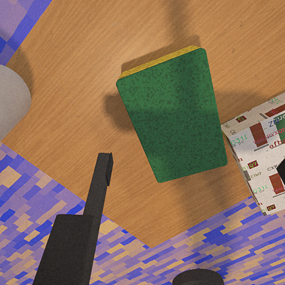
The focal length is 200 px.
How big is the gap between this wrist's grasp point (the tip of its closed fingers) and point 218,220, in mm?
190

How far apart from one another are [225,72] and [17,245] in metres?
0.38

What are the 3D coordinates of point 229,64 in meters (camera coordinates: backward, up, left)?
(-0.177, 0.070, -0.077)

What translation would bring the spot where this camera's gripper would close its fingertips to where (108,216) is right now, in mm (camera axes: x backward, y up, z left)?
(-147, -91, 81)

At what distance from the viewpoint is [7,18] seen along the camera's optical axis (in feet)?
0.53

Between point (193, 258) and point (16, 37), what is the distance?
1.209ft

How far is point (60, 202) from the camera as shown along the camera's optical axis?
26.4cm

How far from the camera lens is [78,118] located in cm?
20.5

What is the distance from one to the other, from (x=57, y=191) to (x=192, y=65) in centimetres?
21.8

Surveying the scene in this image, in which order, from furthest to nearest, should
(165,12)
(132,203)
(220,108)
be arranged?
(132,203) > (220,108) > (165,12)

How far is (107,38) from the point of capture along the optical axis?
0.553 feet

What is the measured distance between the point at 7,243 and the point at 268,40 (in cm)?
42.3

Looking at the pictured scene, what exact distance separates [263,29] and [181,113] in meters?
0.10

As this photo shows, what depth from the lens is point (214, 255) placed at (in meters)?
0.32

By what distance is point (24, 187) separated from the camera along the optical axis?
0.25m

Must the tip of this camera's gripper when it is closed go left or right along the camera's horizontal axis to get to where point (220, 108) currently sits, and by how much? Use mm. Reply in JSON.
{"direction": "right", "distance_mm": 44}

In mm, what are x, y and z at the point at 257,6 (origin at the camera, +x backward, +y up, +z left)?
(-156, 107, -90)

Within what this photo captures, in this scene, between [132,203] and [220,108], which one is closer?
[220,108]

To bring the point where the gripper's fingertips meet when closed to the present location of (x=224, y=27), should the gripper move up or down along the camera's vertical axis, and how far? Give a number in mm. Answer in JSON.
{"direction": "up", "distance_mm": 106}

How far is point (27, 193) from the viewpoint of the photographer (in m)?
0.26

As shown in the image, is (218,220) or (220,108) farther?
(218,220)

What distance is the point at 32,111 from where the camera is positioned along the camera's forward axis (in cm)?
20.2

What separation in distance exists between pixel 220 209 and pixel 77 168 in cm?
19.2

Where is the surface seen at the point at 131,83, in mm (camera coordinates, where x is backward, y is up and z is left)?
(-151, 45, 8)

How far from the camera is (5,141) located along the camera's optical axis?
0.720 feet

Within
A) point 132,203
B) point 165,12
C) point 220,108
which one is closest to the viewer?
point 165,12
